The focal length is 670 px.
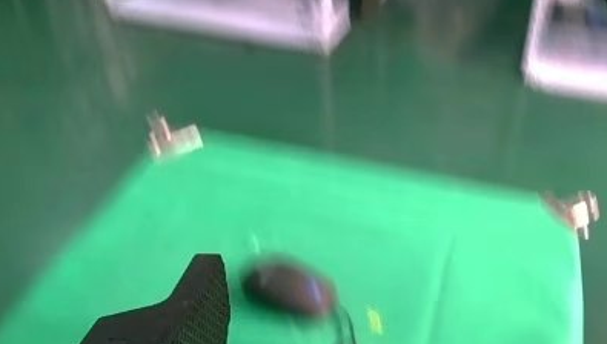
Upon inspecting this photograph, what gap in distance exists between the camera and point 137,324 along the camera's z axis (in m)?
0.129

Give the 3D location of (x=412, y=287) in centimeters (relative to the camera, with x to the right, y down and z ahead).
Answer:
(12.2, 12.9, 73.1)

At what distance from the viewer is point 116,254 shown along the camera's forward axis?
770 mm

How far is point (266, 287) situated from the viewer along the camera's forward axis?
705 mm

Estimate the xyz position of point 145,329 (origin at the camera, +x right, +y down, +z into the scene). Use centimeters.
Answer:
(-2.9, 2.9, 12.7)

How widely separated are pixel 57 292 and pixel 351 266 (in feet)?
1.010

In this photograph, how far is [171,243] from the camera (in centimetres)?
78.7

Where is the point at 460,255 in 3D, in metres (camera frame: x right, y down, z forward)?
(0.187, 0.099, 0.774)

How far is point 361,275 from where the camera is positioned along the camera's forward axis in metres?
0.746

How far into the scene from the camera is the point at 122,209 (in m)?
0.832

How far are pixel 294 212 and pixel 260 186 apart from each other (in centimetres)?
6.7

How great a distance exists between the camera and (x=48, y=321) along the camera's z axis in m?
0.688

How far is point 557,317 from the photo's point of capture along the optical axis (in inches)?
27.37

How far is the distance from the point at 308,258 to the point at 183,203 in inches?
7.00

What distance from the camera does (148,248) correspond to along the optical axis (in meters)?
0.780
